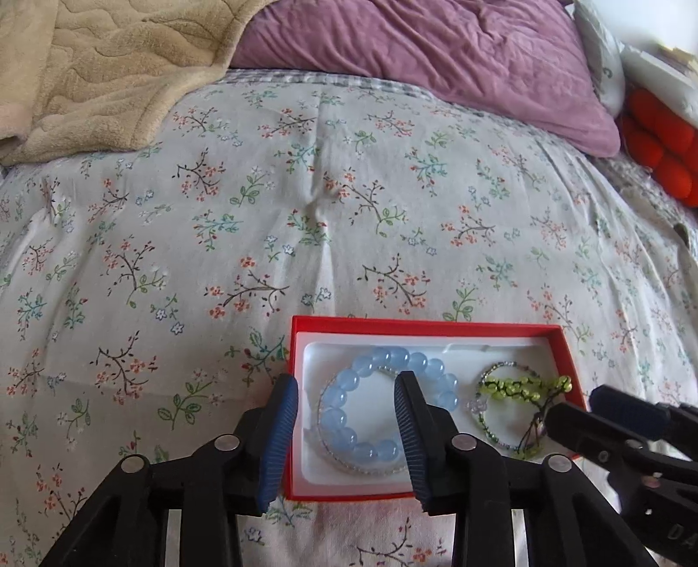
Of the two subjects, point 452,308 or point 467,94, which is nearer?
point 452,308

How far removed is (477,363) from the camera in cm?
18.5

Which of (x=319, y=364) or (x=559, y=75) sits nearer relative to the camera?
(x=319, y=364)

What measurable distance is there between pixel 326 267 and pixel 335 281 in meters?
0.01

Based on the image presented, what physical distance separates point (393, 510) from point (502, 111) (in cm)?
59.9

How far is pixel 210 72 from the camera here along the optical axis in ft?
1.19

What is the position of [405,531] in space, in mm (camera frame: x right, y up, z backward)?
(33, -142, -150)

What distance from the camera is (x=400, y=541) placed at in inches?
5.75

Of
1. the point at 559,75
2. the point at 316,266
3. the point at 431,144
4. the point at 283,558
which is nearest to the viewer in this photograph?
the point at 283,558

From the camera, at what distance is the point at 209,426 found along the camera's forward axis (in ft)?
0.55

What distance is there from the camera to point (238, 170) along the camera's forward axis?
28.2cm

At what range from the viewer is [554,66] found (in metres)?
0.41

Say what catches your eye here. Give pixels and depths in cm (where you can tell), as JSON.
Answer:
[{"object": "blue bead bracelet", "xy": [349, 392]}, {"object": "red box", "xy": [419, 328], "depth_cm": 17.6}]

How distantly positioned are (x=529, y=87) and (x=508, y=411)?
57.7 centimetres

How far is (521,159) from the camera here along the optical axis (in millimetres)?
344

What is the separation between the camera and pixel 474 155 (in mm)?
327

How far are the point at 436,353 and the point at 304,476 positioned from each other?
10.3 centimetres

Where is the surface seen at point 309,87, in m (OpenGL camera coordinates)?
(-0.052, 0.271, -0.357)
